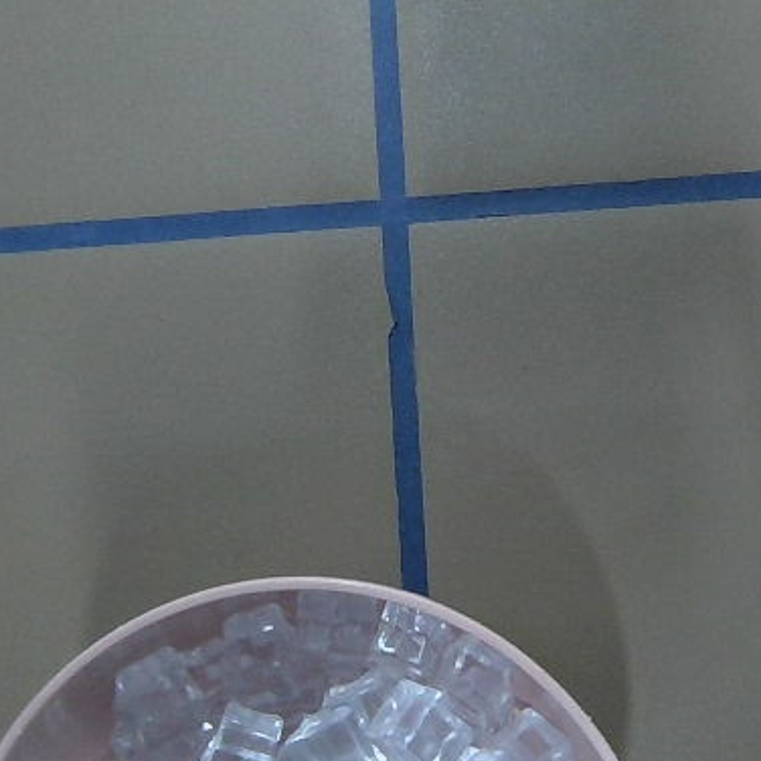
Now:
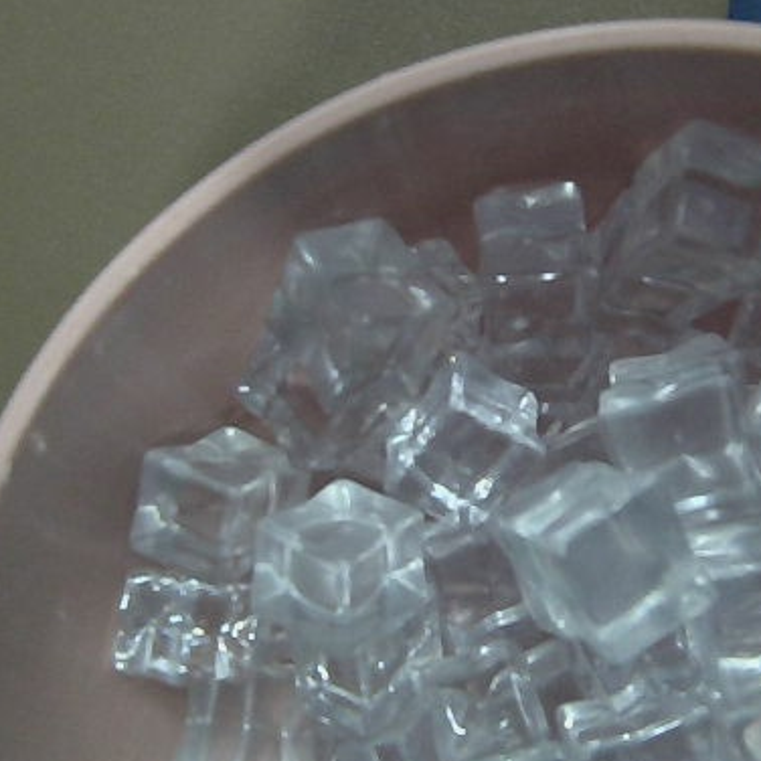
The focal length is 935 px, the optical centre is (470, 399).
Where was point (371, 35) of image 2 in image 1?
[192, 498]
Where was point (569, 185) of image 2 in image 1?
[274, 606]
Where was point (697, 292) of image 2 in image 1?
[345, 658]
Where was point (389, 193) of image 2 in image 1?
[166, 640]
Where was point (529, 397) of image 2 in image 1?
[275, 723]
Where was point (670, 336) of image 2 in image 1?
[351, 675]
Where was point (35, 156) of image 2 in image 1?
[8, 597]
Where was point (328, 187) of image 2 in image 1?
[122, 656]
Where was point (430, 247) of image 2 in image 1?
[203, 652]
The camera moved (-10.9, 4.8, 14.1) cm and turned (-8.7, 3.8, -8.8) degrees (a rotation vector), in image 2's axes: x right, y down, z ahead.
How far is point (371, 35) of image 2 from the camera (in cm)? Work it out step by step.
In image 1: (192, 498)
Lens distortion: small
Without the rotation = (192, 498) rotated by (8.7, -3.8, 8.8) degrees = (122, 307)
Parallax in y = 307 - 35 = 272 px
Pixels from centre = 307 - 399 = -92 px
Depth = (focal length × move down - pixels from centre × move ahead) / parallax = (935 × 4.8 - (-92) × 14.1) / 272 = (4488 - (-1297.2)) / 272 = 5785.2 / 272 = 21.3 cm
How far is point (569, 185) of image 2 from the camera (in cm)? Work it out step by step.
In image 1: (274, 606)
Lens distortion: small
Without the rotation = (274, 606) rotated by (8.7, -3.8, 8.8) degrees = (194, 427)
Parallax in x = 194 - 569 = -375 px
Pixels from centre = 194 - 470 = -276 px
Depth = (focal length × move right - pixels from centre × move ahead) / parallax = (935 × (-10.9) - (-276) × 14.1) / (-375) = (-10191.5 - (-3891.6)) / (-375) = -6299.9 / (-375) = 16.8 cm
